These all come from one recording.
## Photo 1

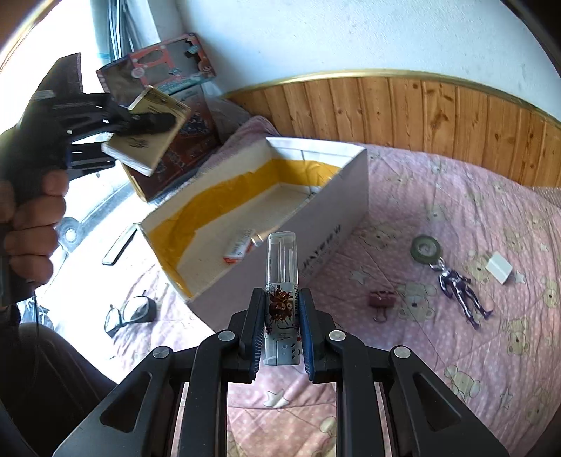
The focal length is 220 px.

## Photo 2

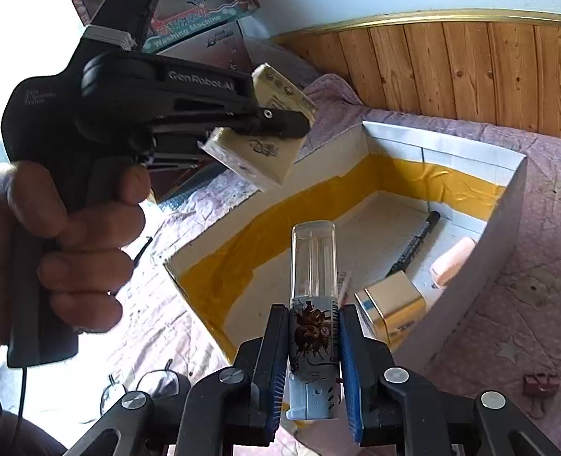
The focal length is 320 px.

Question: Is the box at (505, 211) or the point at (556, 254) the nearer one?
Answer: The box at (505, 211).

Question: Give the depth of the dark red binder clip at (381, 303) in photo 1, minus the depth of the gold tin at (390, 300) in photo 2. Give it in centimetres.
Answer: -3.8 centimetres.

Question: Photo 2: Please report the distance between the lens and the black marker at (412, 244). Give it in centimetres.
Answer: 34.9 centimetres.

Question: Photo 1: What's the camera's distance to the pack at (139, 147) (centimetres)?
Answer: 13.8 centimetres.

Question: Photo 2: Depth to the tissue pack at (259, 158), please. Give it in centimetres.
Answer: 19.5 centimetres.

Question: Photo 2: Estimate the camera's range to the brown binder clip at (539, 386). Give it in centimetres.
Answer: 17.2 centimetres.

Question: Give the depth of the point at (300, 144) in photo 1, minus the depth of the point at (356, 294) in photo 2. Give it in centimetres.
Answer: 7.9 centimetres.

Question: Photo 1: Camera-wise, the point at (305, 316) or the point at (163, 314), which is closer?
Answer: The point at (305, 316).

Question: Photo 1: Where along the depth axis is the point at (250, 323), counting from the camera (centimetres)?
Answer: 8.4 centimetres.

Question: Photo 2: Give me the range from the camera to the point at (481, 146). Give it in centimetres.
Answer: 27.1 centimetres.

